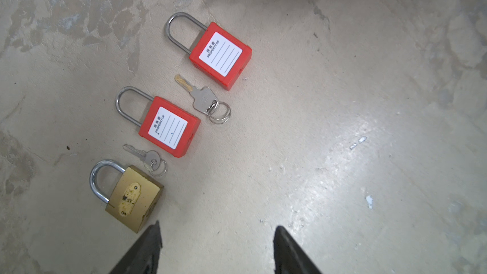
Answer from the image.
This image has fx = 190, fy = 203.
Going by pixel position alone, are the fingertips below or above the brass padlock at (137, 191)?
below

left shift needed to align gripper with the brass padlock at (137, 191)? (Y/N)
Y

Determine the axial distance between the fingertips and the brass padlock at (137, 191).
77 mm

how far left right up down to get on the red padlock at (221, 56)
6 mm to the right, then 64 mm up

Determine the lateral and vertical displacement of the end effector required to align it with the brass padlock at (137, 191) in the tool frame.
73 mm to the left, then 44 mm down

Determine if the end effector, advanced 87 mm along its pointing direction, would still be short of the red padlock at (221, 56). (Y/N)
Y

